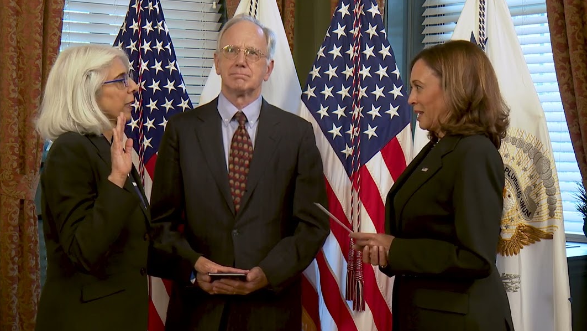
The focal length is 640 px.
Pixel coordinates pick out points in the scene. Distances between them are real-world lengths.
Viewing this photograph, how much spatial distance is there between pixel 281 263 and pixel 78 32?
2092 millimetres

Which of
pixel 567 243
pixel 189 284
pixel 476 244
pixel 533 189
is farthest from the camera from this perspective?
pixel 567 243

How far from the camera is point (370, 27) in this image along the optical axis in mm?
3017

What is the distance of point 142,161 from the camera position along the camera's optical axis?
10.0 ft

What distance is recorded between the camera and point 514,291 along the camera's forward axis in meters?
2.87

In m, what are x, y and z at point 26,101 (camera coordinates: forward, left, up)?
(3.13, 1.32, 0.32)

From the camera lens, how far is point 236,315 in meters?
2.37

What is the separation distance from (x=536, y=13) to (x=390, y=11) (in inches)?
34.8

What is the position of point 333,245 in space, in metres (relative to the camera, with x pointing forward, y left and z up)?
(2.90, -0.18, -0.37)

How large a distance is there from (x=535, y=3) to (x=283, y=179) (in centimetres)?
212

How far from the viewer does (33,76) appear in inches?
123

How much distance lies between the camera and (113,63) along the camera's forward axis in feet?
6.86

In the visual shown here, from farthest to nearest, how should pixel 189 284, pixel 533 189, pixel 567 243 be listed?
pixel 567 243
pixel 533 189
pixel 189 284

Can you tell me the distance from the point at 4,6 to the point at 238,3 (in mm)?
1320

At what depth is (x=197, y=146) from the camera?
8.13 feet

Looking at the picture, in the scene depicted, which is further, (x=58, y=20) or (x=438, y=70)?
(x=58, y=20)

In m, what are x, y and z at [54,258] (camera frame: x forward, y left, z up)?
(1.92, 0.73, -0.28)

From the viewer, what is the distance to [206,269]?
2299mm

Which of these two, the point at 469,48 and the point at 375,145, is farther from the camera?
the point at 375,145

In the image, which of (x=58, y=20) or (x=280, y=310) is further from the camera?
(x=58, y=20)

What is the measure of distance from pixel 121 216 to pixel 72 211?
0.47 feet

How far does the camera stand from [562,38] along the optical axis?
10.3 feet

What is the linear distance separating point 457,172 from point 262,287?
2.96 feet
